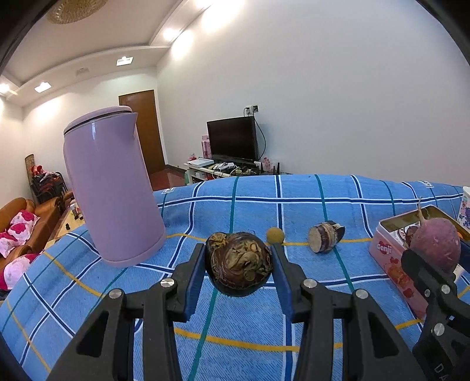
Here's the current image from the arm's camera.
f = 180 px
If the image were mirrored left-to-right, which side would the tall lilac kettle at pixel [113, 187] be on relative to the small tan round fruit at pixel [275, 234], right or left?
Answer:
Right.
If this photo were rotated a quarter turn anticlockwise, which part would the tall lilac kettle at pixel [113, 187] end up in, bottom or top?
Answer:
Bottom.
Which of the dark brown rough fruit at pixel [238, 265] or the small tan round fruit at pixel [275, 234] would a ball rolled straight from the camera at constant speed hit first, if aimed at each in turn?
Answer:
The dark brown rough fruit.
